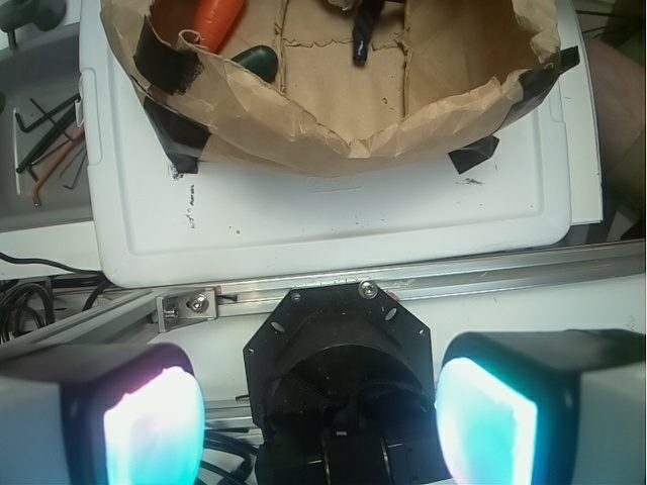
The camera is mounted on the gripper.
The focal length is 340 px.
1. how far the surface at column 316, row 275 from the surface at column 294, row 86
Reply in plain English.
Straight-line distance, the surface at column 316, row 275 to the surface at column 294, row 86: 155 mm.
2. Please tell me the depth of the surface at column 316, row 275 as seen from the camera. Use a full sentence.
Looking through the camera, the surface at column 316, row 275 is about 291 mm away.
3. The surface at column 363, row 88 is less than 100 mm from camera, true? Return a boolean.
False
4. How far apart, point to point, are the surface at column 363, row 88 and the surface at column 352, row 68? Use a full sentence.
The distance separating the surface at column 363, row 88 and the surface at column 352, row 68 is roughly 19 mm.
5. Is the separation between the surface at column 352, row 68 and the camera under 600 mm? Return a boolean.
True
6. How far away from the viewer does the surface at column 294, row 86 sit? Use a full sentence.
The distance between the lens and the surface at column 294, row 86 is 259 mm.
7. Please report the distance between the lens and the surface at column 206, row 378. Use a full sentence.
The camera sees the surface at column 206, row 378 at a depth of 290 mm.
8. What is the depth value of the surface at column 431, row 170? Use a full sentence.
The distance from the camera to the surface at column 431, row 170 is 292 mm.
